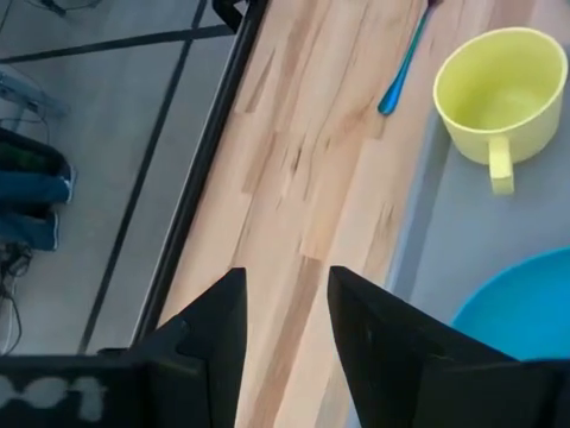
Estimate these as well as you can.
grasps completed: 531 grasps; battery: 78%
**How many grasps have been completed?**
531 grasps

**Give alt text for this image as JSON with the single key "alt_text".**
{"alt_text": "View from above a wooden table past black gripper jaws, with a yellow cup and a blue dish on a grey surface at the right."}

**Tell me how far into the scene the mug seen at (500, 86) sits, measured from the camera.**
~37.0 centimeters

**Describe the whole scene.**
A black gripper is held above a wooden tabletop, with a yellow cup and part of a blue dish on a grey surface to the right. A utensil with a shiny blue-teal handle lies on the wood near the top. To the left, past the table's black edge, there is a grey floor with dark lines and part of someone in blue trousers.

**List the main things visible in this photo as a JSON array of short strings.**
["yellow cup with a handle", "blue round dish", "utensil with a shiny blue-teal handle", "grey surface", "wooden tabletop", "black gripper jaws", "grey floor with dark lines", "person's legs in blue trousers"]

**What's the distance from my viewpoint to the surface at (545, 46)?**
~29.8 centimeters

